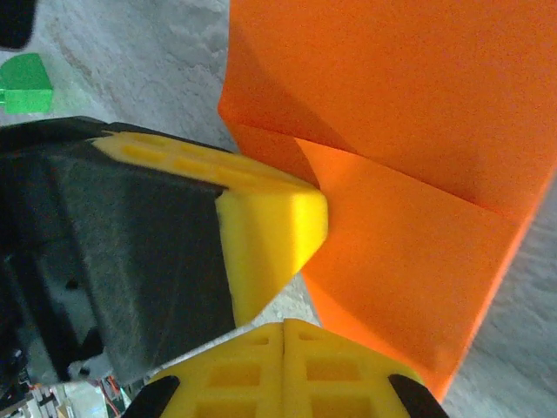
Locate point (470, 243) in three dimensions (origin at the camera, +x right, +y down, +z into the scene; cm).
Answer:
(4.3, 0.8, 7.6)

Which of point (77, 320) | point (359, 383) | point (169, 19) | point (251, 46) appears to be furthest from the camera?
point (169, 19)

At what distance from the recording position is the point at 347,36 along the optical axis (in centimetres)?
8.5

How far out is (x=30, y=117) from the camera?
0.32 m

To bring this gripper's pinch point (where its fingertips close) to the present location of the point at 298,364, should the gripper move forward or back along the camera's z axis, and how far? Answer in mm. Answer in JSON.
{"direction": "back", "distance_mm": 25}

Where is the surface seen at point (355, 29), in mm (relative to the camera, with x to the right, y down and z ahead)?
(19, -44, 83)

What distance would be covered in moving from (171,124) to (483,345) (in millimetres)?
140

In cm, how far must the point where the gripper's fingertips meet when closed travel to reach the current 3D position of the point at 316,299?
2.6

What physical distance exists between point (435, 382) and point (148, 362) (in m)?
0.08

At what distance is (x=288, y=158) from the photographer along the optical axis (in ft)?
0.35

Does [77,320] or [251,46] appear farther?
[251,46]

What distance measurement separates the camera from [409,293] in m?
0.09

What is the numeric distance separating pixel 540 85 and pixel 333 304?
7.9 centimetres

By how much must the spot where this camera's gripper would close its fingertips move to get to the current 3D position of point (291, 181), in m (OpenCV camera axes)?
(0.003, -0.043, 0.006)

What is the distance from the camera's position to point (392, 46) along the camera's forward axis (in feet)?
0.25

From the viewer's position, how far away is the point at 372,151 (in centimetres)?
8.8

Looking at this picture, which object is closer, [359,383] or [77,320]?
[359,383]

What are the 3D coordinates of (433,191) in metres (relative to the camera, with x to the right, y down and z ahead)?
(0.036, -0.004, 0.079)

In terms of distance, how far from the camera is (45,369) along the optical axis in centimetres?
8.5

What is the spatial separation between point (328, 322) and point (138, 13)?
14.9 cm

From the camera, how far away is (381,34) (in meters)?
0.08

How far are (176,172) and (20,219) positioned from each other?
0.03 meters

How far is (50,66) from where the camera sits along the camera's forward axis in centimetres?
24.4

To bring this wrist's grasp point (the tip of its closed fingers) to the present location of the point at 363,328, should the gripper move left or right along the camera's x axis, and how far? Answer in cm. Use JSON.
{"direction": "right", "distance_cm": 2.5}

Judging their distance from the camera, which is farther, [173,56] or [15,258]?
[173,56]

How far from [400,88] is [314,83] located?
2.5 cm

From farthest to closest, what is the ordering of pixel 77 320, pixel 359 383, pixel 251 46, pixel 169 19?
pixel 169 19 → pixel 251 46 → pixel 77 320 → pixel 359 383
